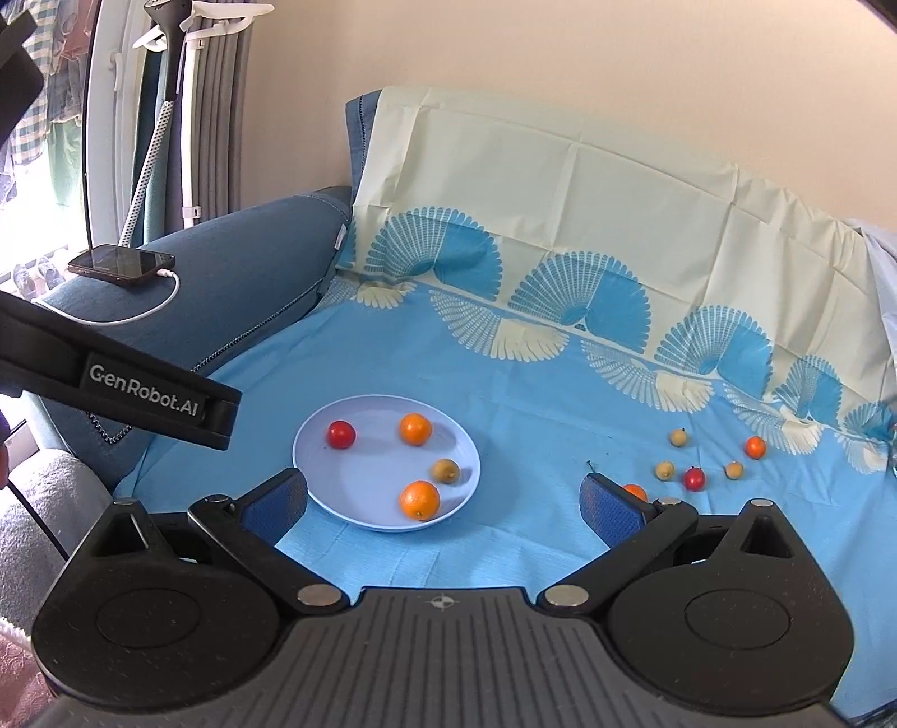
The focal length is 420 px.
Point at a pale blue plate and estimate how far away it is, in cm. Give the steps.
Pixel: (359, 499)
Edges: (297, 431), (473, 493)
Size in the image = sqrt((473 - 297)**2 + (493 - 431)**2) = 187 px
Actual size ~ 19.1 cm
Distance from the camera = focal length * actual size / size in the image = 420 * 19.1 / 187 = 42.9 cm
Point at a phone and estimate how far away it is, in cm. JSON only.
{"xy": [121, 264], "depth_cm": 36.6}
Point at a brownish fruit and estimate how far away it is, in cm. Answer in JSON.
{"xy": [444, 471], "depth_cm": 42.1}
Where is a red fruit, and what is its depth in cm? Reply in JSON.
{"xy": [341, 434], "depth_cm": 43.2}
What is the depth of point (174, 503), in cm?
33.3
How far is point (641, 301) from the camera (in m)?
0.698
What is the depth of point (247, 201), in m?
1.020
